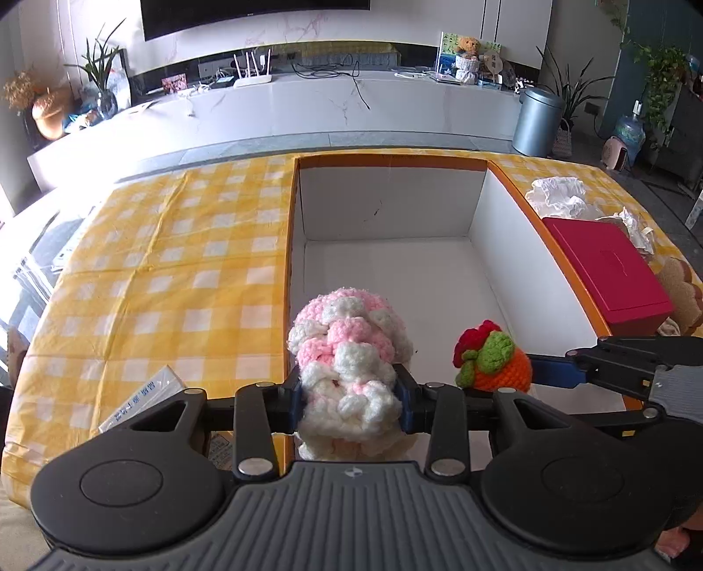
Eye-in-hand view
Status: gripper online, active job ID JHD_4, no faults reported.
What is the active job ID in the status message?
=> The active job ID is JHD_4.
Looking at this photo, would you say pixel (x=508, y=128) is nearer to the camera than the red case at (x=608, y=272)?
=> No.
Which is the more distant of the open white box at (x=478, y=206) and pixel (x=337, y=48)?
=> Farther: pixel (x=337, y=48)
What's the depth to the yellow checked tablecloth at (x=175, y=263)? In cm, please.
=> I'd say 35.9cm.
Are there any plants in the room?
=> Yes, there are several plants in the background.
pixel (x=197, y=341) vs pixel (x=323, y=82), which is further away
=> Pixel (x=323, y=82) is more distant.
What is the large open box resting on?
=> The table with the checked cloth
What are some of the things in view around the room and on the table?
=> Crocheted items, an open box, a red box, a checked tablecloth, potted plants, a bin
